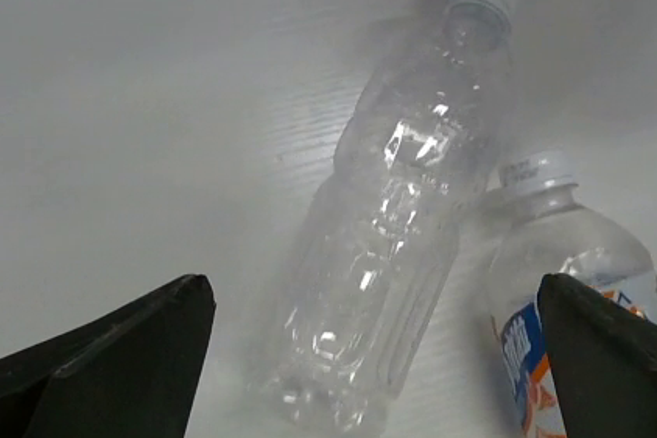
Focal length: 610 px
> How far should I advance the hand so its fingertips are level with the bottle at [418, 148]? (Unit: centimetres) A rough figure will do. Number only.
9
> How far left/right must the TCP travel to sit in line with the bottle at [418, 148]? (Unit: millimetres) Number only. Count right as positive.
+14
